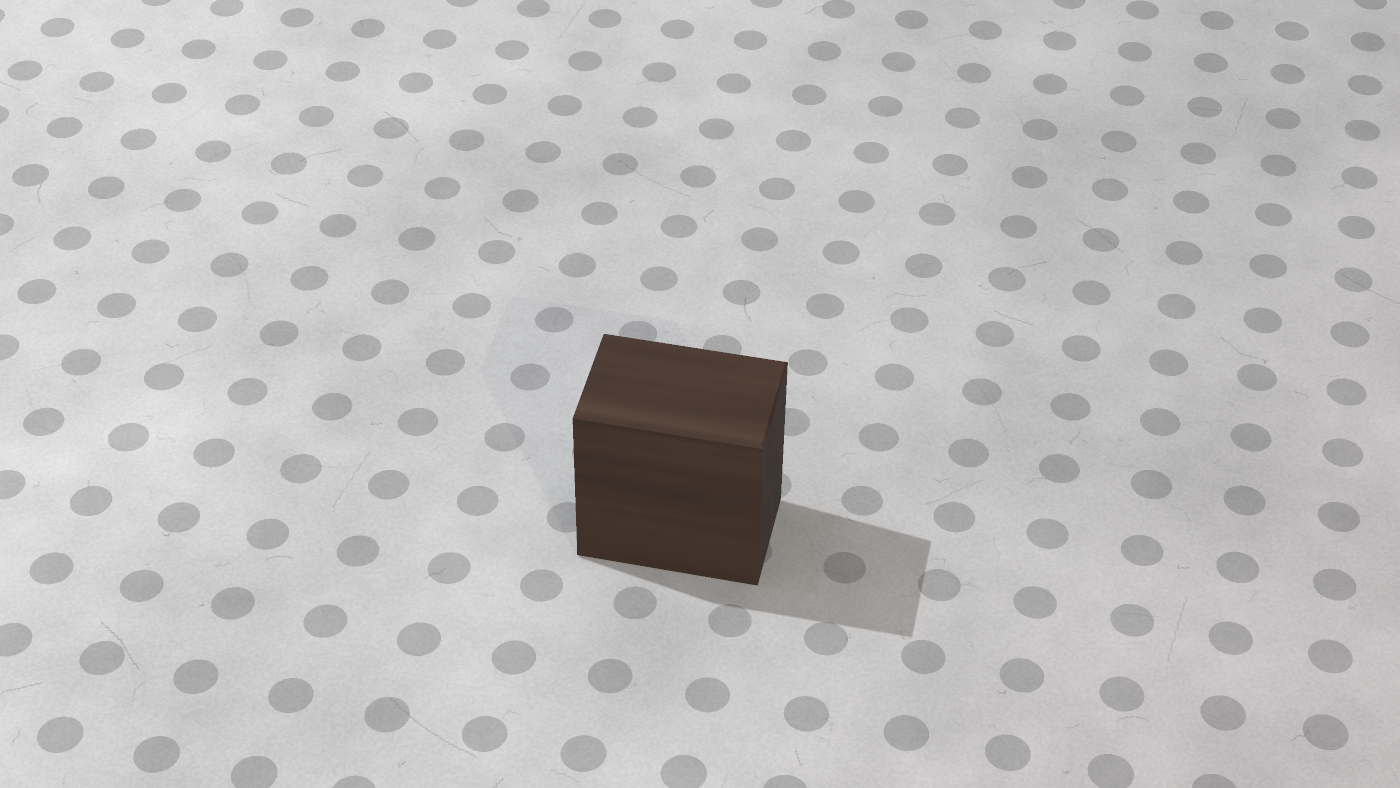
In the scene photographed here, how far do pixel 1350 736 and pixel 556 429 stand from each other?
7.71 inches

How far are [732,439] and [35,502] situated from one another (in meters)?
0.168

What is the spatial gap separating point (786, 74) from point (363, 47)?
0.122m

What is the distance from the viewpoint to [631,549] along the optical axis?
542 mm

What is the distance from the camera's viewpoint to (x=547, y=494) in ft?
1.842

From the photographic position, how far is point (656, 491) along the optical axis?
527mm

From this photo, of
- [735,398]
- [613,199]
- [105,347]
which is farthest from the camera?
[613,199]

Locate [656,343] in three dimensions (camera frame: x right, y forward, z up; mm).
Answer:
(-10, 534, 11)

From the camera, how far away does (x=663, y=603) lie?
53.7cm

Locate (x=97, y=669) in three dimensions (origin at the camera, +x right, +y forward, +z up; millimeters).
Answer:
(-131, 522, -60)

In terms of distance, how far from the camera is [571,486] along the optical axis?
0.563m

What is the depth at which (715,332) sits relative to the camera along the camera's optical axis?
60.3 cm

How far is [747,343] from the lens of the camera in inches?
23.63

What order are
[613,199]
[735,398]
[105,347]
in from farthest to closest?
[613,199] > [105,347] > [735,398]

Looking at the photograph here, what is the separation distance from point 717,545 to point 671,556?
0.040 ft

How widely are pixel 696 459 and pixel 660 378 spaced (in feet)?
0.069

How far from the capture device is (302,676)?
52.1 cm

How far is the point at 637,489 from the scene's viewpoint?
0.528 m

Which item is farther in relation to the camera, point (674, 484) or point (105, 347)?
point (105, 347)

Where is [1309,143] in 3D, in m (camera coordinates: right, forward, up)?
(0.168, 0.662, 0.069)

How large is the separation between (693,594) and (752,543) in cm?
1.9

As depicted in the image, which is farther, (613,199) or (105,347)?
(613,199)

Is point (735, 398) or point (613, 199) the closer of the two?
point (735, 398)
